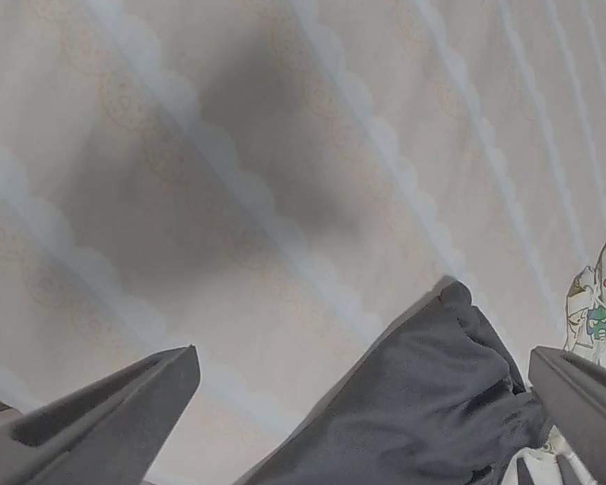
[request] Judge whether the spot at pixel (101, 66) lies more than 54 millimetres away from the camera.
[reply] Yes.
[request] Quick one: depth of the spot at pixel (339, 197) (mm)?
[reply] 192
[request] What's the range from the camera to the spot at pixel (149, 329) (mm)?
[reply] 167
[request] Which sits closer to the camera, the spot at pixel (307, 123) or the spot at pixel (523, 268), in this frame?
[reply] spot at pixel (307, 123)
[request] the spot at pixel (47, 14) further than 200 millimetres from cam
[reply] No.
